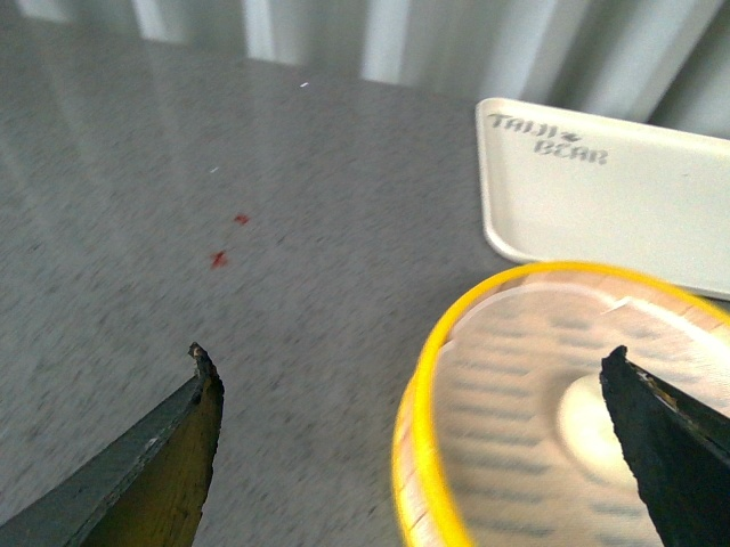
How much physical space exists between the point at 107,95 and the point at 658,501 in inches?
22.16

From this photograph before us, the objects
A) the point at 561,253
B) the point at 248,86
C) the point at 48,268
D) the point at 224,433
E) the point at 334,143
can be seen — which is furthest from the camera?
the point at 248,86

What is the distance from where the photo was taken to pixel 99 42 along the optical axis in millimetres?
559

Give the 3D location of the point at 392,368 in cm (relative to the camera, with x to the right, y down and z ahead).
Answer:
(1.8, 5.6, 29.2)

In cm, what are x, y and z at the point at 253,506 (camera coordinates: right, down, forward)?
(-5.5, 11.3, 22.6)

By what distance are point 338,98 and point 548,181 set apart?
0.257 metres

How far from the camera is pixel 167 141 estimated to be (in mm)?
432

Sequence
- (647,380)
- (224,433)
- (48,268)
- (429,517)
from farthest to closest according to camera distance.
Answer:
(48,268) → (224,433) → (429,517) → (647,380)

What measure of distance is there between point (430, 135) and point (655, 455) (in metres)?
0.463

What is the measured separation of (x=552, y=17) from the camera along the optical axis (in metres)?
0.485

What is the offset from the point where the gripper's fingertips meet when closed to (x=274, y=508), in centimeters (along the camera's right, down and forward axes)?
(-5.4, 9.3, 12.5)

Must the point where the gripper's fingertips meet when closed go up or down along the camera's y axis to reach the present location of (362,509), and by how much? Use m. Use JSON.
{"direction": "down", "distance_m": 0.096}

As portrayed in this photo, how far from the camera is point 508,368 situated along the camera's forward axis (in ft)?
0.880

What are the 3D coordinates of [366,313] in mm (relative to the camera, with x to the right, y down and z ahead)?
(1, 23, 319)

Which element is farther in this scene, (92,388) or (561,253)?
(561,253)

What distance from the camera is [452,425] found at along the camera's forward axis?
0.238 m

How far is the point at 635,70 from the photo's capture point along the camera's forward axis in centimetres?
51.6

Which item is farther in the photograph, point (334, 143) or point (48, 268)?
point (334, 143)

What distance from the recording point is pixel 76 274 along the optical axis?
0.310 metres

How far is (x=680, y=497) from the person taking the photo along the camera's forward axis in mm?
80

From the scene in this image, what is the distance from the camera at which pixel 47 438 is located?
235 millimetres

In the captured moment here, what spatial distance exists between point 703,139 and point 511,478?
0.548 metres

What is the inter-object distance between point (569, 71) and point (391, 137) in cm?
25.1

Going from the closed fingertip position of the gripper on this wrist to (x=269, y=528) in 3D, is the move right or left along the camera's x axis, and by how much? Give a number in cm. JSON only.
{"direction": "left", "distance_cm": 5.5}

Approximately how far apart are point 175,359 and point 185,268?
7.7 cm

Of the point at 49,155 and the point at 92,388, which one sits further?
the point at 49,155

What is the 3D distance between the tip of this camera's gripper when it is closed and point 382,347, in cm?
20.1
